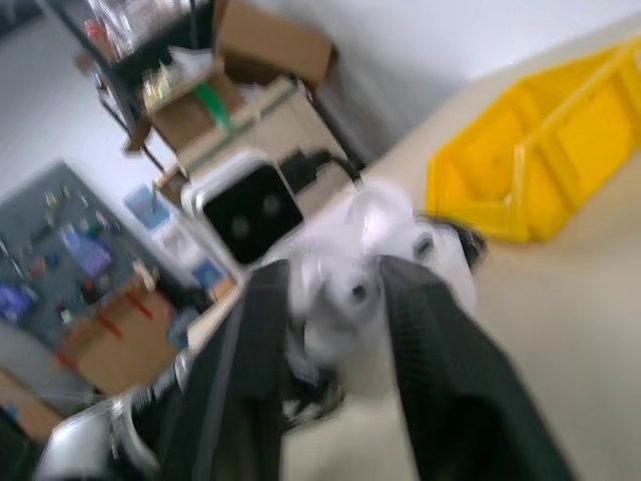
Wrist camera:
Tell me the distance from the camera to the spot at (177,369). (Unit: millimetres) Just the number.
267

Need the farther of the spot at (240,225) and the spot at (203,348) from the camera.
spot at (240,225)

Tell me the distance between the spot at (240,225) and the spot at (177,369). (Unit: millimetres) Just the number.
140

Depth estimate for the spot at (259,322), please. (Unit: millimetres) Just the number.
71

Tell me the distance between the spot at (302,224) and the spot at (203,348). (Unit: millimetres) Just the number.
129

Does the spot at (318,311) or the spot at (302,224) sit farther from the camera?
spot at (302,224)

